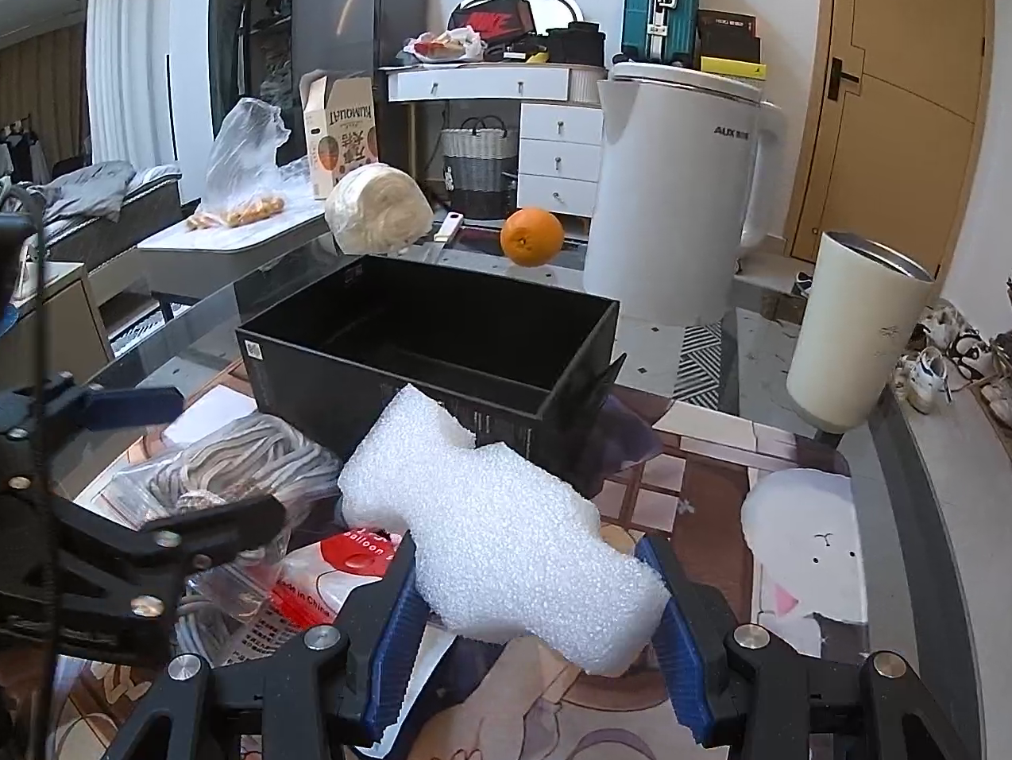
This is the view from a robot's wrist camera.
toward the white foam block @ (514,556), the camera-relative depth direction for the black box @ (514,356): closer
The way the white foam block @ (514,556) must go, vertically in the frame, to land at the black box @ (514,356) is up.
